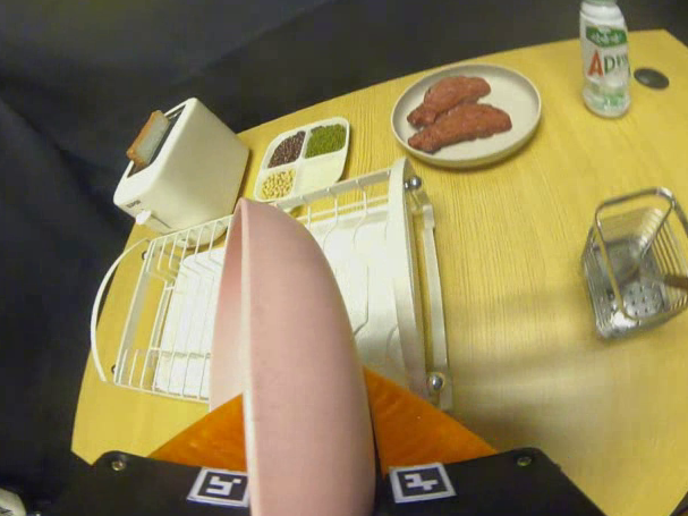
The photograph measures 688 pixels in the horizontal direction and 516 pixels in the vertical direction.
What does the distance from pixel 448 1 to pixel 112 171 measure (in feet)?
3.160

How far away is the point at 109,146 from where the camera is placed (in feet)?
2.594

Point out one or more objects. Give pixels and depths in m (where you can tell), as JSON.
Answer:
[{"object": "metal wire basket", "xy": [636, 275]}, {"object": "white wire dish rack", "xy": [404, 258]}, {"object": "yellow wooden table", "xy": [552, 373], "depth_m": 0.269}, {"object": "pink round plate", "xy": [291, 395], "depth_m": 0.080}]

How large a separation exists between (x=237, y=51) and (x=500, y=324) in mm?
661

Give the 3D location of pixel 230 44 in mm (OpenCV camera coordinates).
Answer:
(-206, -446, 554)

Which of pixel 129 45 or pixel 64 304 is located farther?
pixel 64 304

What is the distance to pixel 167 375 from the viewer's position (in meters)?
0.447

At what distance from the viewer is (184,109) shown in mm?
531

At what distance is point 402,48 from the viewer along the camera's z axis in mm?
555

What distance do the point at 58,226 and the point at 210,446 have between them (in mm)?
1013

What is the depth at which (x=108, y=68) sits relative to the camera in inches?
22.44

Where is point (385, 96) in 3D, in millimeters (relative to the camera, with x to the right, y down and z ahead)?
(72, -301, 555)

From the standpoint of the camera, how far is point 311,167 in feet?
1.713

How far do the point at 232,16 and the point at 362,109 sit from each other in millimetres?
310

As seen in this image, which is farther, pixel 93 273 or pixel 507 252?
pixel 93 273

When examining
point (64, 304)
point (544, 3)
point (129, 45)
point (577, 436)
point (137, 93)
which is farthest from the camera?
point (64, 304)

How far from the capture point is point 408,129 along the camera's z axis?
0.471 meters

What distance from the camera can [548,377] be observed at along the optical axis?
0.270 meters
